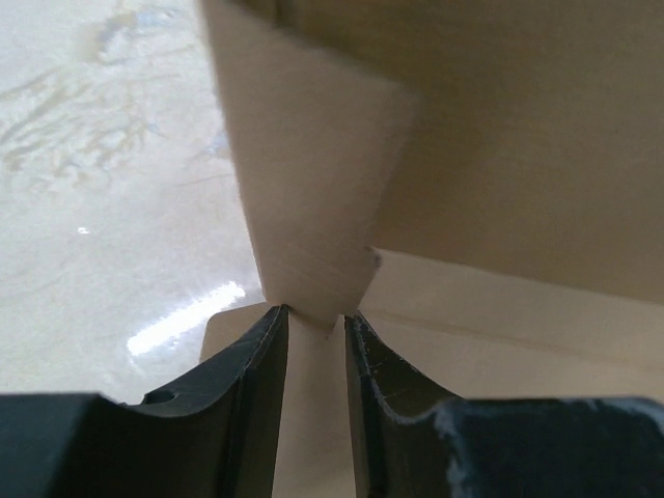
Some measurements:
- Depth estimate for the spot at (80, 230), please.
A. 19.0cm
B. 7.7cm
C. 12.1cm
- A
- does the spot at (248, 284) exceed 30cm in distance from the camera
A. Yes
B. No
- B
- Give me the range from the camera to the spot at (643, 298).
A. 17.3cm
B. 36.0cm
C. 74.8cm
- A
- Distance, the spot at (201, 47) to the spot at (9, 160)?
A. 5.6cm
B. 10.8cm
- B
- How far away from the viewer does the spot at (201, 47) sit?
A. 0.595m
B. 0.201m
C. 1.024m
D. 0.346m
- B
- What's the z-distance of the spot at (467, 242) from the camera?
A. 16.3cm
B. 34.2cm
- A
